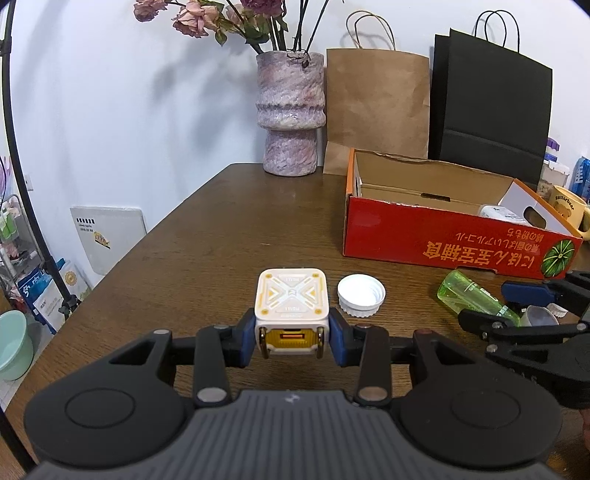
Grasp planning: width of the white bottle cap at (361,295)?
A: 19 mm B: 9 mm C: 41 mm D: 4 mm
C
distance from camera to the black bag at (494,103)?
A: 360 mm B: 1185 mm C: 653 mm D: 2151 mm
A
Which is further into the scene, the brown paper bag at (380,100) or the white bottle cap at (361,295)?
A: the white bottle cap B: the brown paper bag
B
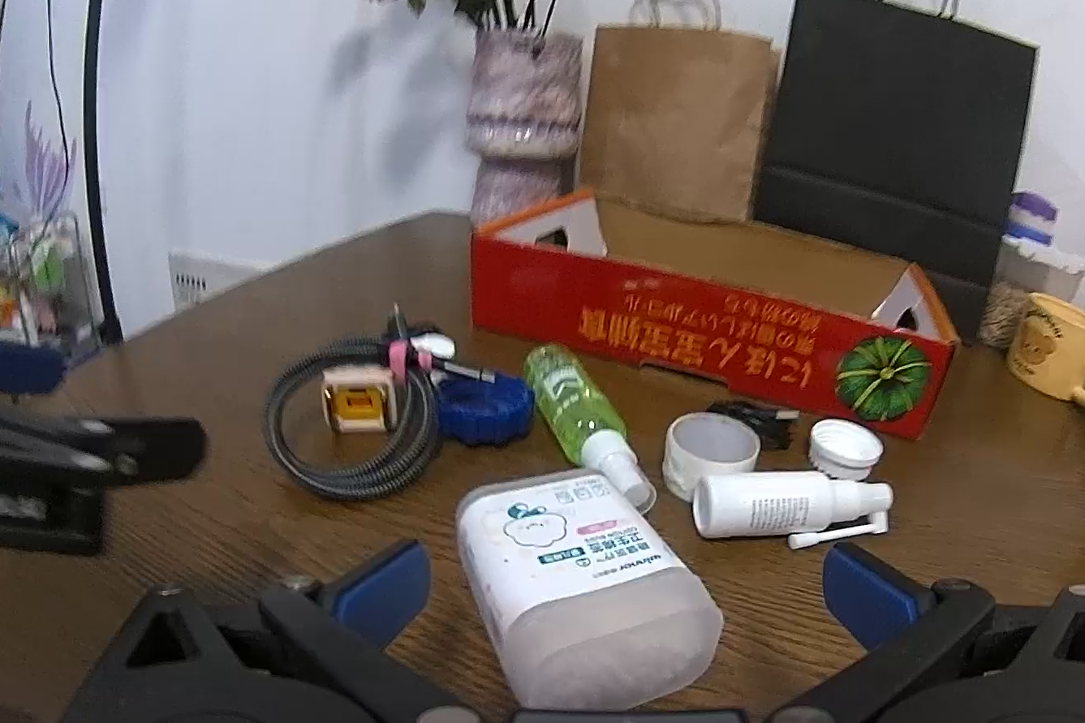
distance from camera to the small cream charger block at (356,402)?
A: 607 mm B: 294 mm
B
Which is further into the scene, the wooden table at (993,484) or the yellow bear mug at (1058,346)?
A: the wooden table B: the yellow bear mug
B
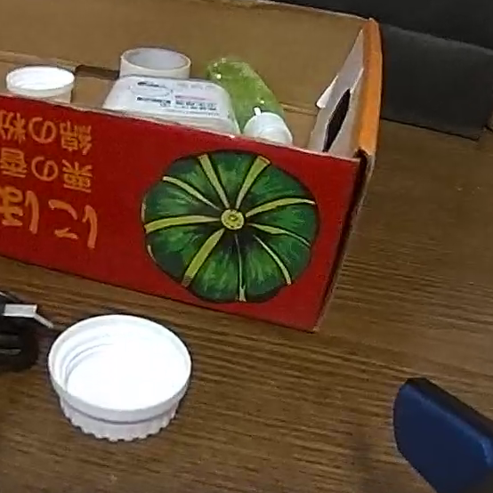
distance from camera to the upturned white cap at (119,375)?
A: 190 mm B: 280 mm C: 129 mm
A
